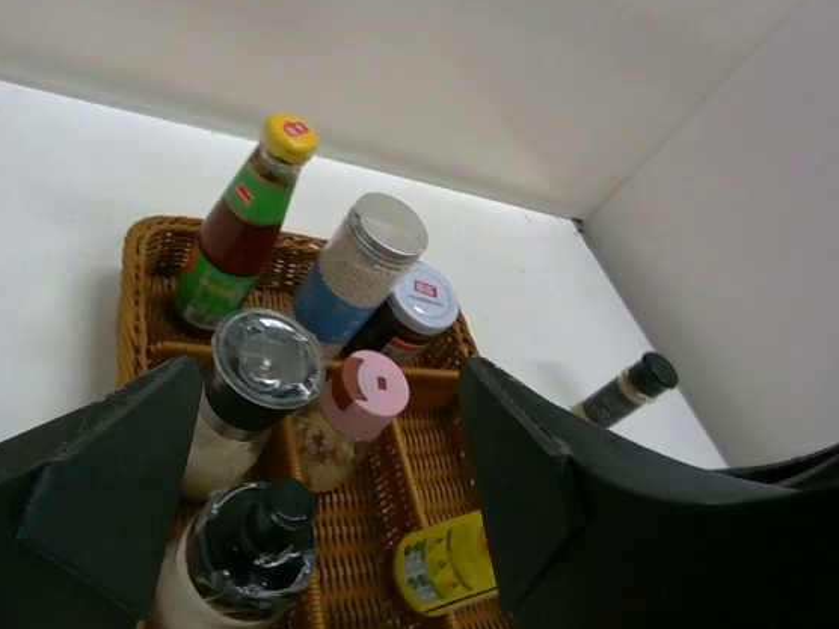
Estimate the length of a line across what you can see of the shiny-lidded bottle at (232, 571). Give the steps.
Actual size ≈ 5.7 cm
Edge pixels: (185, 531), (281, 613)
Size in pixels = √((281 − 185)² + (613 − 531)²) = 126 px
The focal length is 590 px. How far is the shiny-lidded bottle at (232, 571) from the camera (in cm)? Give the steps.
Distance from the camera = focal length × actual size / size in pixels = 590 × 5.7 / 126 = 26.7 cm
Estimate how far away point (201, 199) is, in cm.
57.1
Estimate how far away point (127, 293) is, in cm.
38.7
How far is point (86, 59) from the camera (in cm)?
58.9
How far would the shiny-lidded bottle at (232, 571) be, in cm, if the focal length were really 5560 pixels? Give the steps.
Distance from the camera = focal length × actual size / size in pixels = 5560 × 5.7 / 126 = 251.5 cm
